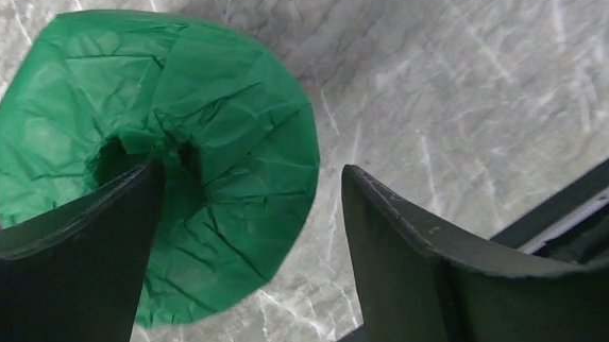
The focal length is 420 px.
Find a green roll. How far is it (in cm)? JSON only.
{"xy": [114, 88], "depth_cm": 12.7}
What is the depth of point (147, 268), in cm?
14.2
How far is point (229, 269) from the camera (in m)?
0.14
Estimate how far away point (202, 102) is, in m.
0.13
